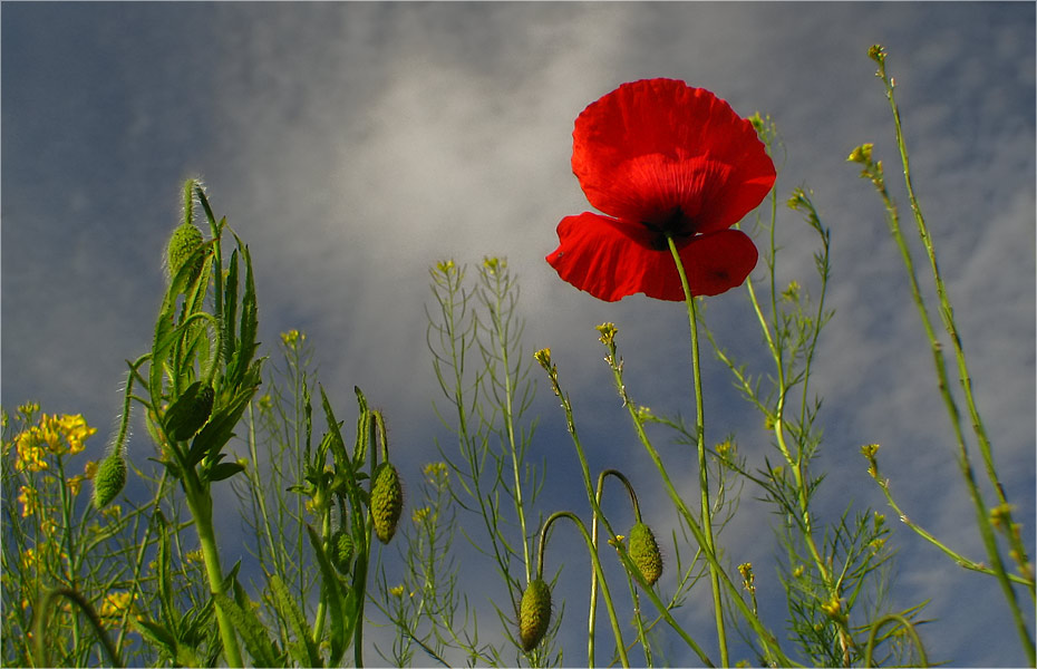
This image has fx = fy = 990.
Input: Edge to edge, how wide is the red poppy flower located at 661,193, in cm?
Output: About 7.0 cm.
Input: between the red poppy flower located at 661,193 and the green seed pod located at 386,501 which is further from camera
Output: The red poppy flower.
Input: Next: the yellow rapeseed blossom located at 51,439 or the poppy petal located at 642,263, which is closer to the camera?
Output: The poppy petal.
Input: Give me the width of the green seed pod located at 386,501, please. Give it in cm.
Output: About 0.8 cm.
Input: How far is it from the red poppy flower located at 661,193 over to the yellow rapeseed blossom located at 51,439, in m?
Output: About 0.357 m.
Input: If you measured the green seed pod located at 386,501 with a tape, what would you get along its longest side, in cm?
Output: About 2.1 cm.
